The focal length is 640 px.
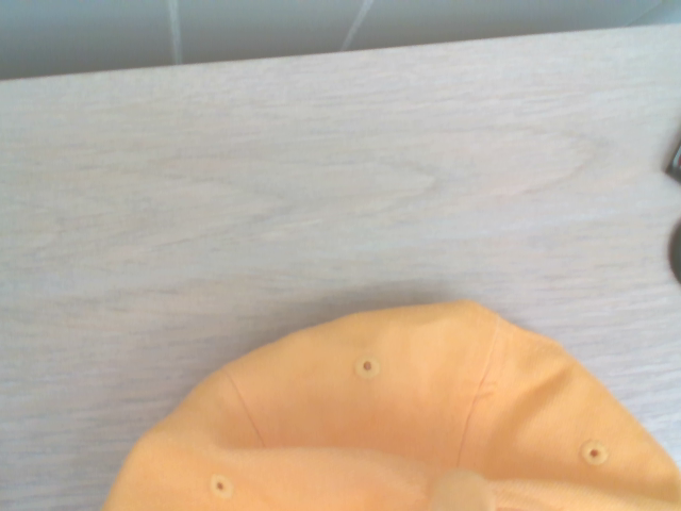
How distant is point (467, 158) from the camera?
24.3 centimetres

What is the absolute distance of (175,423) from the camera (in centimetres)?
17.6

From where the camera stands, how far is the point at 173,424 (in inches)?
6.94

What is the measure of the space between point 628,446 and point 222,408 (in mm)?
122

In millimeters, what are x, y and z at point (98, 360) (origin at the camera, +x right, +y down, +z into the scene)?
(-79, 36, 211)

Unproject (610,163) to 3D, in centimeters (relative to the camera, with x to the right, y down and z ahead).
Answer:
(10.5, -3.4, 25.5)

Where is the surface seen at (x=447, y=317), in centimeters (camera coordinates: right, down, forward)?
(3.4, 2.2, 20.8)

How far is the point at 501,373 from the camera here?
0.206 metres

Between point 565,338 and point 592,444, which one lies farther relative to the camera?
point 565,338

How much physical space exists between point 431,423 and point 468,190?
9.0cm

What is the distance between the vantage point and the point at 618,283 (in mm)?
253

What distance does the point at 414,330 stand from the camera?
0.204m

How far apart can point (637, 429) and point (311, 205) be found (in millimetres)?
128

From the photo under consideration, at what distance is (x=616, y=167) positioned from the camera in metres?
0.255

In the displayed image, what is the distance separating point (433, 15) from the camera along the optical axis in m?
0.352

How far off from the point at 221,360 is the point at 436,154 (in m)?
0.107

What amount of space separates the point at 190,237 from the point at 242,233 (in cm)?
1.7

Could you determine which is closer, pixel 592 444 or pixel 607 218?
pixel 592 444

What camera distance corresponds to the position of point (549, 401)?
0.202 meters

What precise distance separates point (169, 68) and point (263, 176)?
4.8 centimetres
